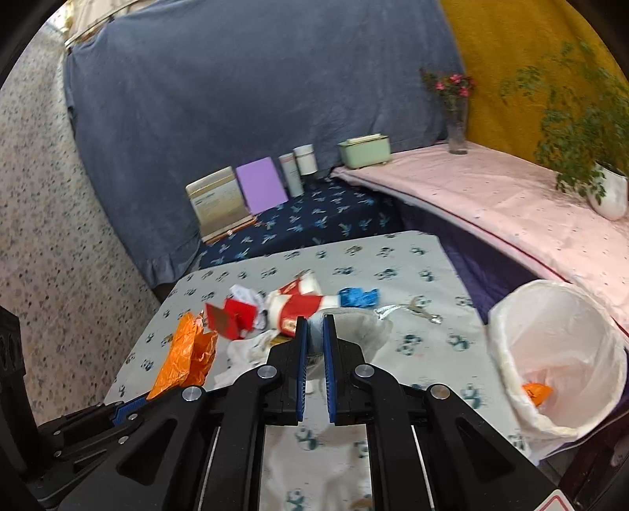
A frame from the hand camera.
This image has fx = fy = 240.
Depth-wise, which is further back, the red box at x=239, y=313 or the flower vase at x=457, y=130?
A) the red box B) the flower vase
B

Compare the red-and-white wrapper at x=303, y=303 with the point at x=469, y=177: which one is closer to the camera?
A) the point at x=469, y=177 B) the red-and-white wrapper at x=303, y=303
B

For this photo, is the green box at x=366, y=151 or the point at x=391, y=258 closer to the camera?
A) the green box at x=366, y=151 B) the point at x=391, y=258
B

Which is at less depth: the blue wrapper at x=360, y=297 or the point at x=186, y=138?
A) the blue wrapper at x=360, y=297 B) the point at x=186, y=138
A

How far does the camera sit from the white liner at x=511, y=326?
A) 562 mm B) 259 mm
B

Which of the point at x=262, y=201 and the point at x=144, y=308 is at the front, depth-wise?
A) the point at x=262, y=201 B) the point at x=144, y=308
B

